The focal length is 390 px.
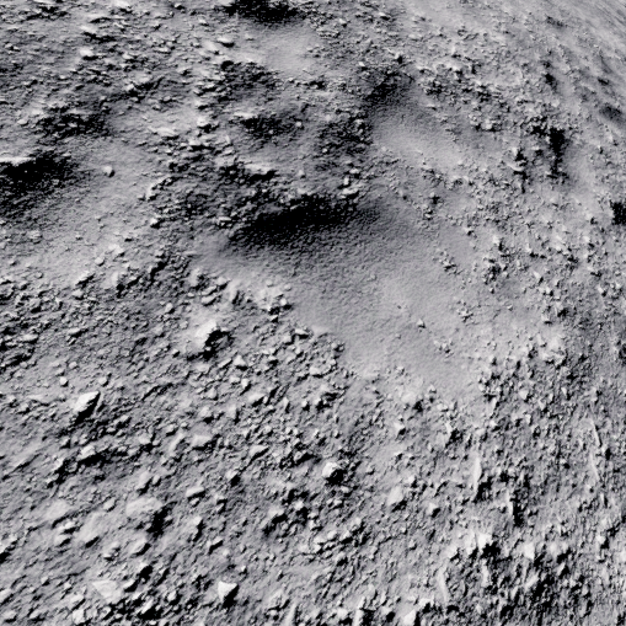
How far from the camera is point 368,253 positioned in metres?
2.48

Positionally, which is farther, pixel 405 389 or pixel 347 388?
pixel 405 389

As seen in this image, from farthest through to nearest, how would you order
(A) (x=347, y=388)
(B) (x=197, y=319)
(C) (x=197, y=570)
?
(A) (x=347, y=388), (B) (x=197, y=319), (C) (x=197, y=570)

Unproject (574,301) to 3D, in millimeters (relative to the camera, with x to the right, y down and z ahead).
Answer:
(2063, -91, 3195)

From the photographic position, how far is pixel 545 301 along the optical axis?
3.04 m

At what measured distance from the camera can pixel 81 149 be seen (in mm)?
1918

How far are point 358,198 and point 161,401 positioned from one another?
1780 millimetres

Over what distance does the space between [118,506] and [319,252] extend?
5.16ft

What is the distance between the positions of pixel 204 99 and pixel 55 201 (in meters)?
1.15

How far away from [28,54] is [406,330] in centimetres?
255

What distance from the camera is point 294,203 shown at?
2378 millimetres

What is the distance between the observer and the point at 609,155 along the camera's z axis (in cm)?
478

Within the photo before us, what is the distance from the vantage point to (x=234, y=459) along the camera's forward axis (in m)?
1.68

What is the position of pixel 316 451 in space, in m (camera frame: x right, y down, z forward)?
(0.01, 0.64, 1.85)

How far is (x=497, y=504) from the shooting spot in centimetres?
214

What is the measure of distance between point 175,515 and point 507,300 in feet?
8.18

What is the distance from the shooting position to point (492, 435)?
2.31 metres

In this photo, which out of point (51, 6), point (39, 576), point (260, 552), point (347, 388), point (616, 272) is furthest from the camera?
point (616, 272)

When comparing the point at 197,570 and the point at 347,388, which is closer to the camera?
the point at 197,570

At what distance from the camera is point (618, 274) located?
12.0 feet

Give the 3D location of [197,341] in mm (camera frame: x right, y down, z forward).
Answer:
(-539, 130, 1807)

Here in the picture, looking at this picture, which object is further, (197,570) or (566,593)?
(566,593)

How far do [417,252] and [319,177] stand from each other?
825mm
